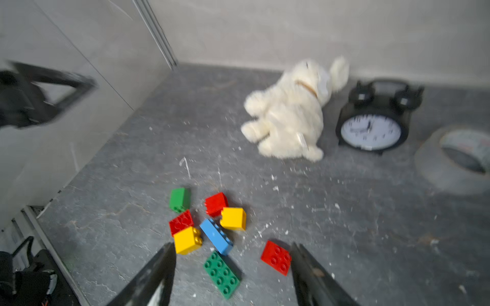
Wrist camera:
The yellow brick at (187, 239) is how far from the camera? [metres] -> about 0.318 metres
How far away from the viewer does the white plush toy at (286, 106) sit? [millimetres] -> about 303 millimetres
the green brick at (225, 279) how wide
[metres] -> about 0.033 metres
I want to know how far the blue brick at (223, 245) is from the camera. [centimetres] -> about 29.7 centimetres
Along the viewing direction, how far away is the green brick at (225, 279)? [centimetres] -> about 28.1 centimetres
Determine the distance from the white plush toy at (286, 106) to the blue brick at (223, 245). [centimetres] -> about 25.2 centimetres
